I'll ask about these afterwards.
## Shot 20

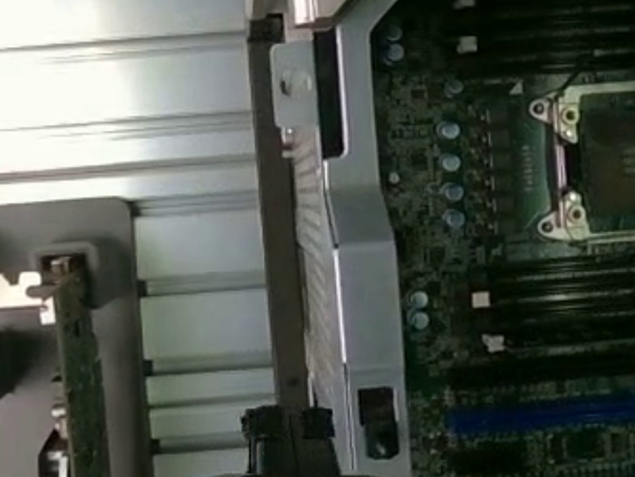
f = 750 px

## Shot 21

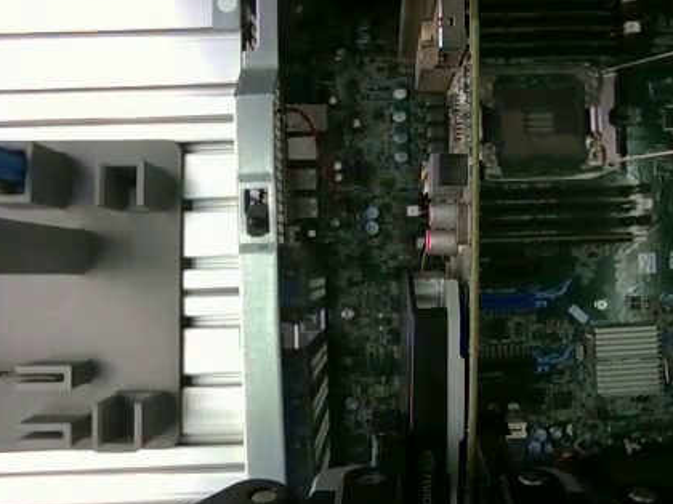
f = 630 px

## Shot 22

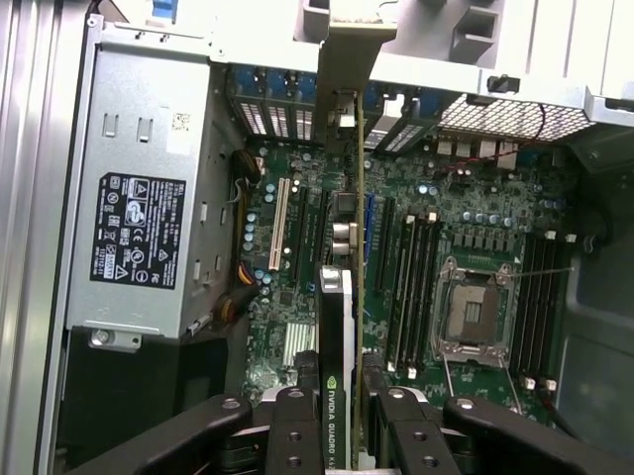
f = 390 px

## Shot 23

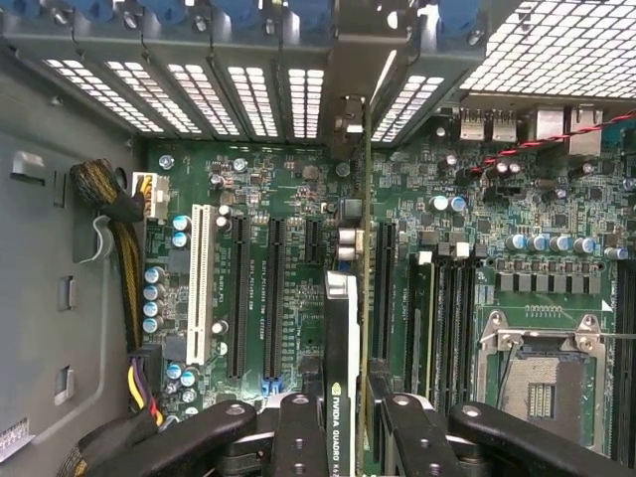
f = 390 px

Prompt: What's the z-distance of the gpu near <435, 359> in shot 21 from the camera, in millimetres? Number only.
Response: 144

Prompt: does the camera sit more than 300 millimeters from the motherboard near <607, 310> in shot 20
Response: yes

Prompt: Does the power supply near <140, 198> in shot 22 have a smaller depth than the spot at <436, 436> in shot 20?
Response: yes

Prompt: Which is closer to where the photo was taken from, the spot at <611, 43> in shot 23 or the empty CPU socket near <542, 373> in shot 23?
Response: spot at <611, 43> in shot 23

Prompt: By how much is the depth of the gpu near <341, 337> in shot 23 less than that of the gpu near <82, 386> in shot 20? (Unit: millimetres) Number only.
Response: 170

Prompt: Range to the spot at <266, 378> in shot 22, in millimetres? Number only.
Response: 375

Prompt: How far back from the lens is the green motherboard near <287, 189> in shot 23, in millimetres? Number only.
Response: 224

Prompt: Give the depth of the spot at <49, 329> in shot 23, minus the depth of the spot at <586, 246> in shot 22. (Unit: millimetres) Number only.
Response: -215

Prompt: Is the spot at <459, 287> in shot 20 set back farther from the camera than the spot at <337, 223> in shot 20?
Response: yes

